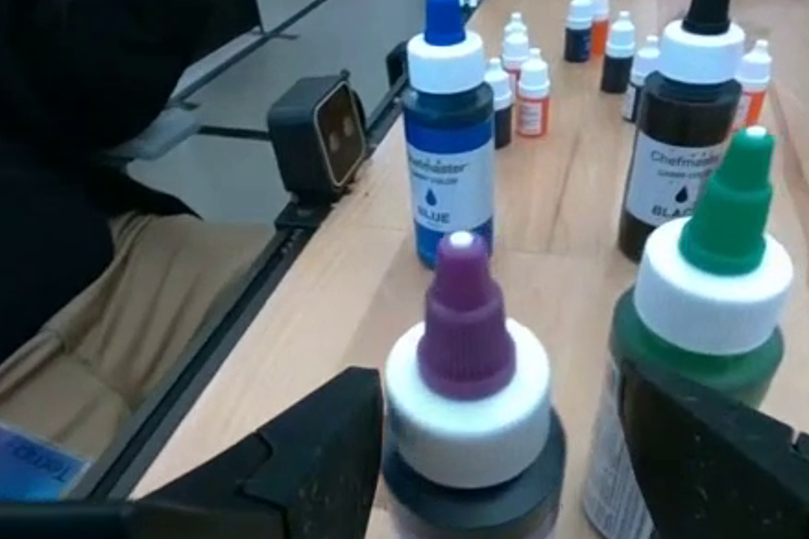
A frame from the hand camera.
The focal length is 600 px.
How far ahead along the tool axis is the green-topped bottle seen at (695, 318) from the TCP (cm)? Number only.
0.6
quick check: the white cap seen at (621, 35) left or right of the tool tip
right
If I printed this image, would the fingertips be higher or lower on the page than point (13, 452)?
higher
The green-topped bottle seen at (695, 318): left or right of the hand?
right
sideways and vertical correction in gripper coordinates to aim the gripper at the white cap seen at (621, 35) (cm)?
9.8 to the right, 6.6 up
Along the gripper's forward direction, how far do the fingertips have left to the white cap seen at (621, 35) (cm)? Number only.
30.6
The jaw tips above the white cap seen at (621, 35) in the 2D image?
no
